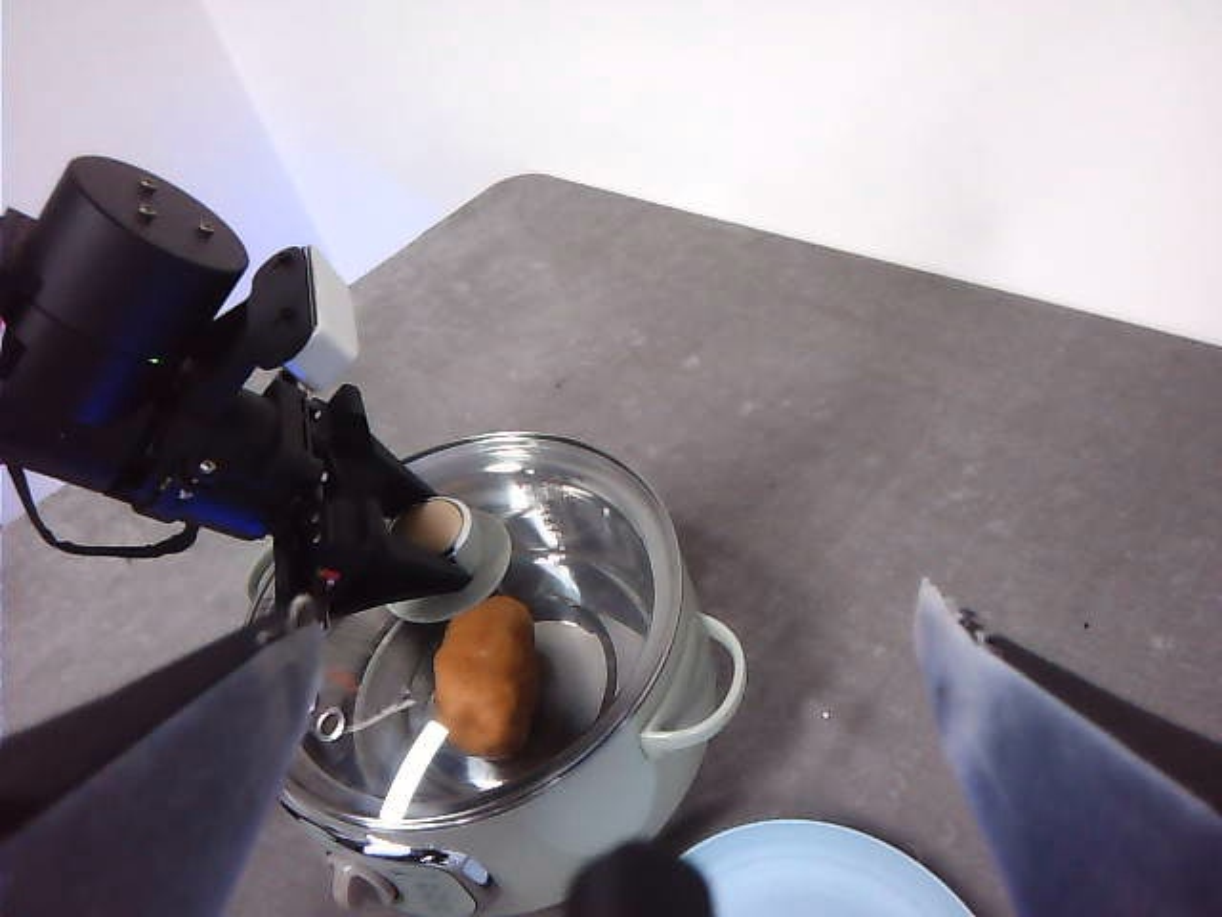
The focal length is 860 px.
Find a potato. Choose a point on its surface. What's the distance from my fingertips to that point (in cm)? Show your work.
Where the fingertips would meet: at (625, 622), depth ≈ 13.4 cm
Potato: at (487, 673), depth ≈ 46.0 cm
Ahead = object depth − fingertip depth = 46.0 − 13.4 = 32.6 cm
Right of the fingertips ≈ -7.4 cm
Down from the fingertips ≈ 9.0 cm
Distance = √(ahead² + right² + down²) = √(32.6² + (-7.4)² + 9.0²) = 34.6 cm
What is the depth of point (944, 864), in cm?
45.2
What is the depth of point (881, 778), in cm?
48.8
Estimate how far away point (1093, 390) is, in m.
0.66
